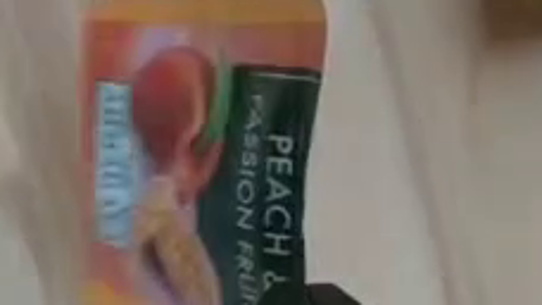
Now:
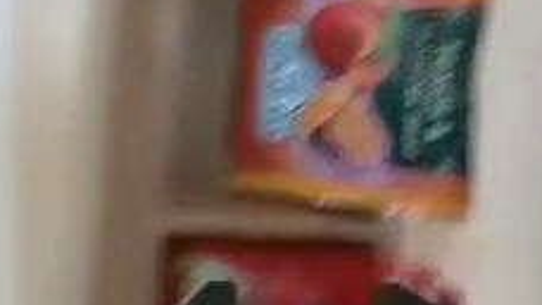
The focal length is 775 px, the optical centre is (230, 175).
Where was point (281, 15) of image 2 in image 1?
out of view
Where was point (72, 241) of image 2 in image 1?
out of view
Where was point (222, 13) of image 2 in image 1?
out of view
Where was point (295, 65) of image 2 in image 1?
out of view
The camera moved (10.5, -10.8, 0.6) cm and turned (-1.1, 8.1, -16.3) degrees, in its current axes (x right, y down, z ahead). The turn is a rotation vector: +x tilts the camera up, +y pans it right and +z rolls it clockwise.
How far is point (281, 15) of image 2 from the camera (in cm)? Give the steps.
Match in image 1: out of view, so can't triangulate
Estimated depth ~ 22.2 cm
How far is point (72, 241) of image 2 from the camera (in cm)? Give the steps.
Match in image 1: out of view, so can't triangulate
Estimated depth ~ 23.7 cm
